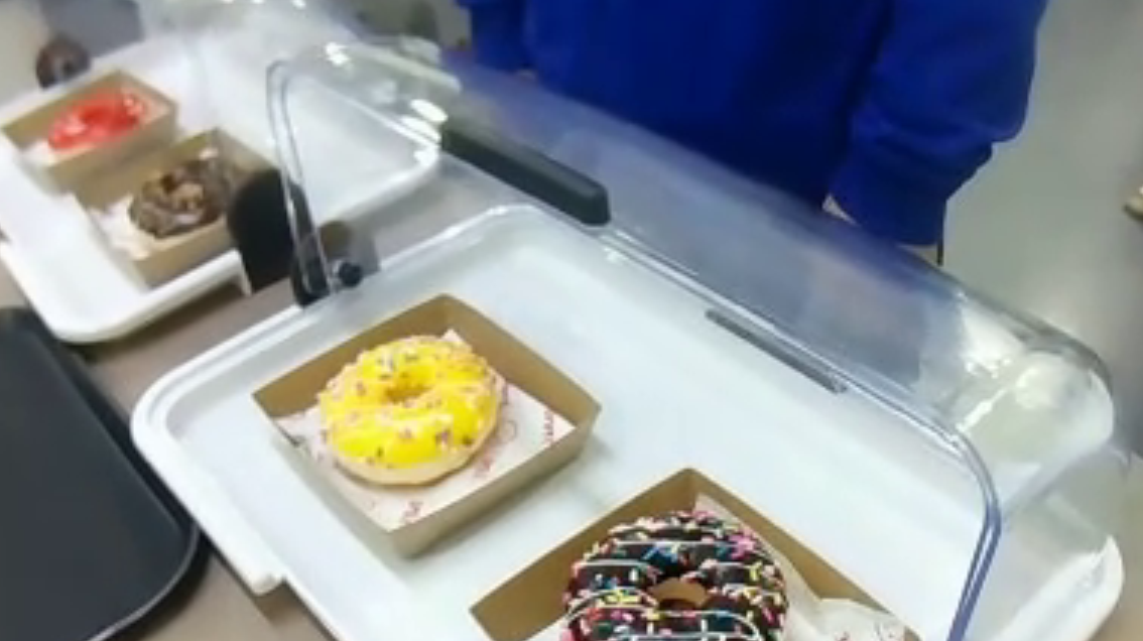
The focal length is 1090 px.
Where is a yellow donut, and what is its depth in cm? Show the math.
Position in the image: (409, 412)
Opposite edges: (330, 451), (490, 371)
Apparent size = √((490 - 330)² + (451 - 371)²) = 179 px
True size ≈ 9.1 cm
Distance = focal length · true size / apparent size = 1090 · 9.1 / 179 = 55.4 cm
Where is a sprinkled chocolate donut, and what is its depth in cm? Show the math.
Position in the image: (678, 600)
Opposite edges: (566, 612), (787, 612)
Apparent size = 787 - 566 = 221 px
True size ≈ 9.1 cm
Distance = focal length · true size / apparent size = 1090 · 9.1 / 221 = 44.9 cm
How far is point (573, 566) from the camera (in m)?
0.47
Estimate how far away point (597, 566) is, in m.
0.46
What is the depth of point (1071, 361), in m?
0.34
